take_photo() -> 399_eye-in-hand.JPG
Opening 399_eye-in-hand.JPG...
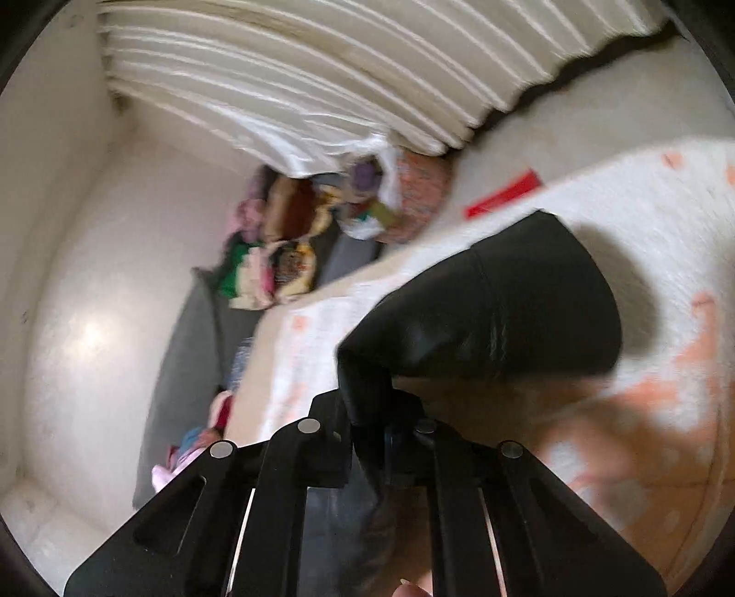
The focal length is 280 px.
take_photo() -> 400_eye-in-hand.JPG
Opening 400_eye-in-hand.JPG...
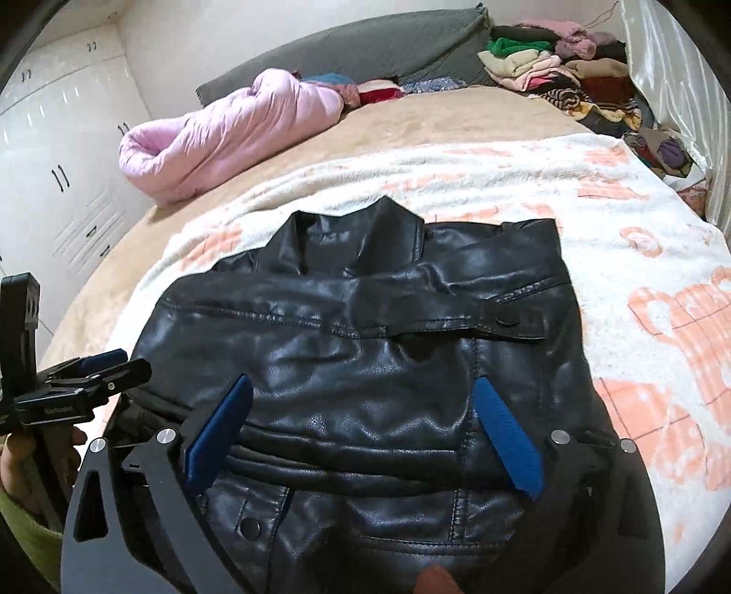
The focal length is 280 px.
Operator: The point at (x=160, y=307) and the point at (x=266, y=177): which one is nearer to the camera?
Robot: point at (x=160, y=307)
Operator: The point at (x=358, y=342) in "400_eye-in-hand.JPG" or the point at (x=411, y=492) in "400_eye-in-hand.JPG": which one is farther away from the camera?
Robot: point at (x=358, y=342) in "400_eye-in-hand.JPG"
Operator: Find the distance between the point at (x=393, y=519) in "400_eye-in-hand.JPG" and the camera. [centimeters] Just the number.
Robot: 12
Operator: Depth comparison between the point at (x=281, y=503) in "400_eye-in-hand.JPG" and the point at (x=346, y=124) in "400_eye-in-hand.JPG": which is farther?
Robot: point at (x=346, y=124) in "400_eye-in-hand.JPG"
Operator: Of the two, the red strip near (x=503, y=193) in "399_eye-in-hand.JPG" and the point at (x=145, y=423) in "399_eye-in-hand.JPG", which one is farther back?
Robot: point at (x=145, y=423) in "399_eye-in-hand.JPG"
